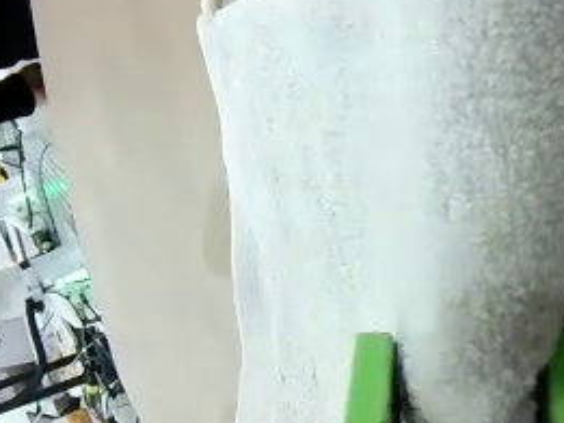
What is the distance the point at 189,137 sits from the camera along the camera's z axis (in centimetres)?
35.9

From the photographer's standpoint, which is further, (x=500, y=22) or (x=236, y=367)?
(x=236, y=367)

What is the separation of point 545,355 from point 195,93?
23.3 cm

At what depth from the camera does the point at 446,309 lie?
13.4 centimetres

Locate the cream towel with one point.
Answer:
(420, 227)

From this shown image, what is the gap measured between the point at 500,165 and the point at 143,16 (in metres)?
0.289

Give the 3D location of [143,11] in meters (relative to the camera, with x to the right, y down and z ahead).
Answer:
(-0.070, -0.096, 0.375)

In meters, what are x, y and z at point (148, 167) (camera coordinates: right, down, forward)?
(-0.077, -0.024, 0.443)

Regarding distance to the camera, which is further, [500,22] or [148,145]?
[148,145]

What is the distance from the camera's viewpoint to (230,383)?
42.2 centimetres

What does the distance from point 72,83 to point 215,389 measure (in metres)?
0.276

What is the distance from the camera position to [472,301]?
13.0cm

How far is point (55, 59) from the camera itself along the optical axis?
2.118 feet

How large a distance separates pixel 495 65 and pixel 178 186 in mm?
293

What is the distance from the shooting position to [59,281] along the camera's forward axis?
5.762 ft

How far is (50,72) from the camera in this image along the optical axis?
674 mm

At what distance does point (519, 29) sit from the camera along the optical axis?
11.6 centimetres
